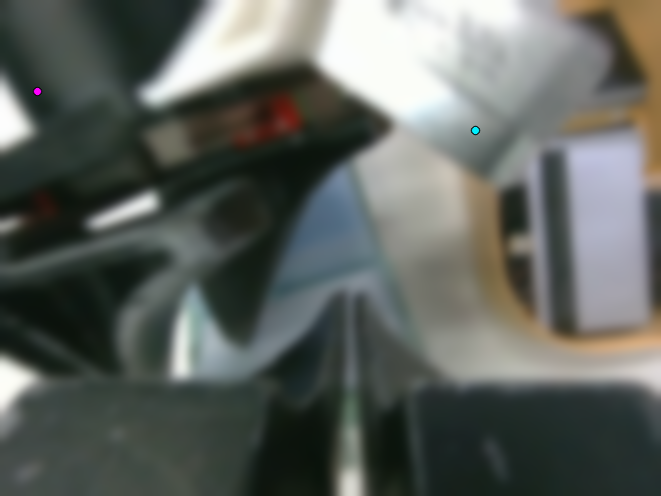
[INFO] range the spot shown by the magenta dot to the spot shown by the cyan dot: 9.2 cm
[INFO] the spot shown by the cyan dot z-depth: 7.2 cm
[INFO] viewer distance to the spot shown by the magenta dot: 9.9 cm
